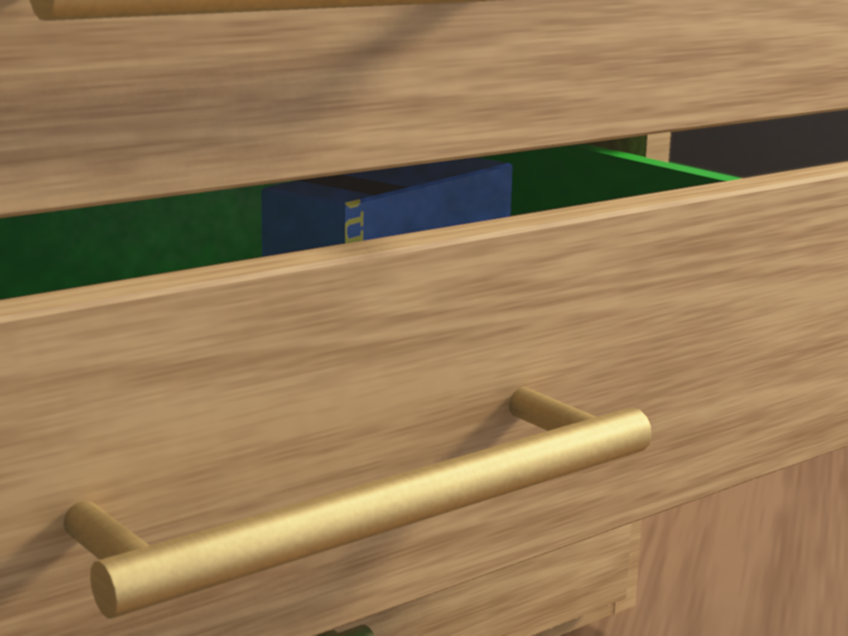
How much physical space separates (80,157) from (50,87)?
15mm

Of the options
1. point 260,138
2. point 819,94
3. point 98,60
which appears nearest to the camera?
point 98,60

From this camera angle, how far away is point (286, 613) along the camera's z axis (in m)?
0.33

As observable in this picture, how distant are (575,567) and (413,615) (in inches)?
3.16

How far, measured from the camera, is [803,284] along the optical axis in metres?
0.43

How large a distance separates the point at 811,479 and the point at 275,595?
0.47 meters

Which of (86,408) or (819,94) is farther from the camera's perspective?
(819,94)

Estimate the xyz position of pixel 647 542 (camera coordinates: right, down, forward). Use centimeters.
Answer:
(10.3, 10.4, 66.8)

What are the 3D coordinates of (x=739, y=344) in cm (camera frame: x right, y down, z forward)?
(9.0, 0.7, 41.5)

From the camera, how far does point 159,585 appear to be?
10.46 inches

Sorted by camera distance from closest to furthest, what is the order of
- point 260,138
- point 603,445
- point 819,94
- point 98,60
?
1. point 98,60
2. point 260,138
3. point 603,445
4. point 819,94

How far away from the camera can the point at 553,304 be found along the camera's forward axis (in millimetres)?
363

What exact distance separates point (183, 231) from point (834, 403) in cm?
23.8

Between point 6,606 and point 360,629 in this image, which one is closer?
point 6,606

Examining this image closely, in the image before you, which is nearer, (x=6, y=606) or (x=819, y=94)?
(x=6, y=606)

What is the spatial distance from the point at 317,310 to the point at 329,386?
0.061 feet

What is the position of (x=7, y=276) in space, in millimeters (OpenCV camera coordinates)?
(-142, -14, 492)

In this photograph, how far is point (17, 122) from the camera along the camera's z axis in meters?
0.28

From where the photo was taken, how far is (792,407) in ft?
1.44

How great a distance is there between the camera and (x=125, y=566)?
0.864 feet

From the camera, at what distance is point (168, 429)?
0.987 feet

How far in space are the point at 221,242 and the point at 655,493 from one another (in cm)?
21.0

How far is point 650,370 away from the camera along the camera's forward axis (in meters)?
0.39
